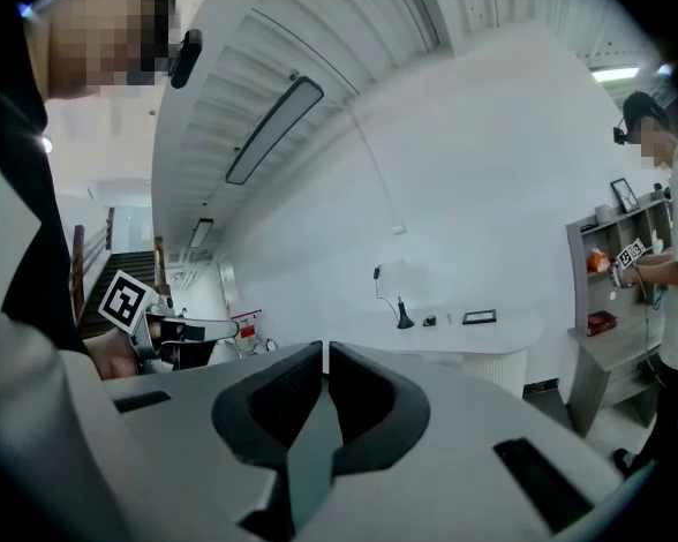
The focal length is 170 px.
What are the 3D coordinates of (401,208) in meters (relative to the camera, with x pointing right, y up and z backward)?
(0.443, 0.434, -1.138)

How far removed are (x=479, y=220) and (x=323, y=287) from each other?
4.446 ft

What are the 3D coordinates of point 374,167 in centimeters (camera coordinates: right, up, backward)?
(27.8, 78.6, -119.6)

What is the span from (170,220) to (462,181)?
3713 millimetres

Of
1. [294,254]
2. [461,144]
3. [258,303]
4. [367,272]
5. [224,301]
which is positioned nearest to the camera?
[461,144]

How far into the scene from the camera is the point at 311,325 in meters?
1.843

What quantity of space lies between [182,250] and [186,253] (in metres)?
0.101

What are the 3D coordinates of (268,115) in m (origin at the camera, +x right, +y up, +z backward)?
(-0.466, 1.042, -0.861)

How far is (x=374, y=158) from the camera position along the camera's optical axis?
1181mm

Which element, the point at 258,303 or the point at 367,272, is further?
the point at 258,303

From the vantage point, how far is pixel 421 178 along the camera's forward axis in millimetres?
1021

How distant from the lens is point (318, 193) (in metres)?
1.543

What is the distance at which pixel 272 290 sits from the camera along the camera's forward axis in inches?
87.62

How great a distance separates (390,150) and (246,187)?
6.458 feet

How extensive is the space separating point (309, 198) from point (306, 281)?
33.65 inches

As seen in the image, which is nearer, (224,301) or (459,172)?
(459,172)

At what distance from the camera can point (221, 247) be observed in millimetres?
3294

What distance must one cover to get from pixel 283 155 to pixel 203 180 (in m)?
1.043

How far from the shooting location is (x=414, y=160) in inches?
40.16

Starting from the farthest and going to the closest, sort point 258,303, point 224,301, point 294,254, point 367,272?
point 224,301, point 258,303, point 294,254, point 367,272

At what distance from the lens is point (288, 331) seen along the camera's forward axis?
211.8 cm

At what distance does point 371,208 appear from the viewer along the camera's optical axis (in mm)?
1268

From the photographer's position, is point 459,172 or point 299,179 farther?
point 299,179
